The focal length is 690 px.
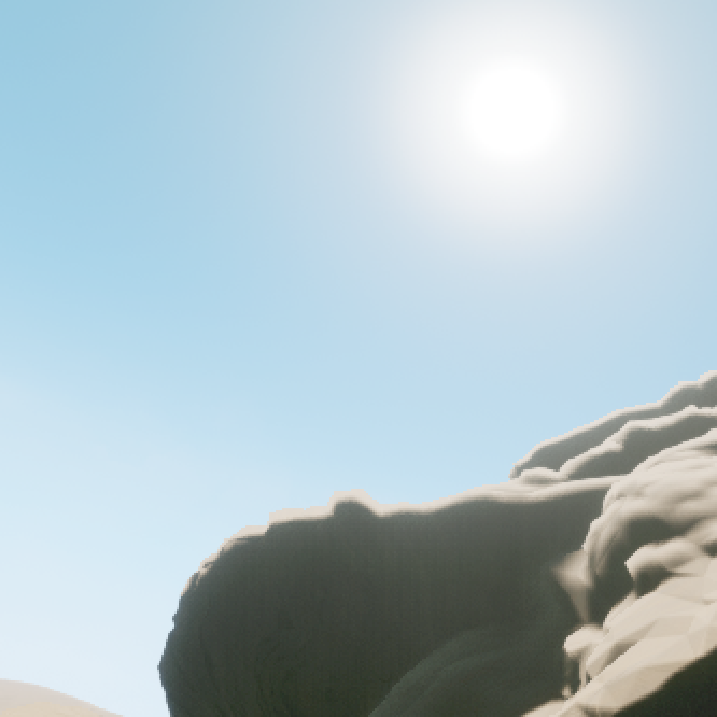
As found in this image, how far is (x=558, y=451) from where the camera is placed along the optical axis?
173 ft

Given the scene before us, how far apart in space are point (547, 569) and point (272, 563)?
52.3 feet

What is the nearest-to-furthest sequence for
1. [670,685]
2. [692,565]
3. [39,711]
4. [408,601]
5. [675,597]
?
[670,685], [675,597], [692,565], [39,711], [408,601]

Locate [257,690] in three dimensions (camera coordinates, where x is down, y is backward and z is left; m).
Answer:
(16.15, -34.90, 5.35)

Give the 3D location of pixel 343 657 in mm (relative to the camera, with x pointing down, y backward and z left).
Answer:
(14004, -34090, 1108)

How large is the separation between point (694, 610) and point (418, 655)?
16.9 m

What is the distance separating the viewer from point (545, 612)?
92.5ft

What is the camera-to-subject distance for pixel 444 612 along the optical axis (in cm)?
3317

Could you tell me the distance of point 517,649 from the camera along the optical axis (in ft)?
87.2

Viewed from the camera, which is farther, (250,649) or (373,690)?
(250,649)

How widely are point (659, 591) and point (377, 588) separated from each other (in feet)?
54.2

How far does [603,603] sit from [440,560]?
10.1 metres

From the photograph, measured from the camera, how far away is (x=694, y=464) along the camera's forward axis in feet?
96.3

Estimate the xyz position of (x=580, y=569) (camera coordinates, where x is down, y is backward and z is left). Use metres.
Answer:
(7.56, -27.41, -7.76)

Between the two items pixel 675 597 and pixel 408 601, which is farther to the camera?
pixel 408 601

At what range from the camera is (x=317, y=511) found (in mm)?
38496

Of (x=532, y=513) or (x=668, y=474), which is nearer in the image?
(x=668, y=474)

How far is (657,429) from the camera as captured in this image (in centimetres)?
3938

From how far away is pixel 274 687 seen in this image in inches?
1342

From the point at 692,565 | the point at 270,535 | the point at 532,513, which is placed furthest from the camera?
the point at 270,535

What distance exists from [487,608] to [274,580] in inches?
460

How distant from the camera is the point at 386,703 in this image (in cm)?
2626

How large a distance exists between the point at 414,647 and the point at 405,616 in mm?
1339
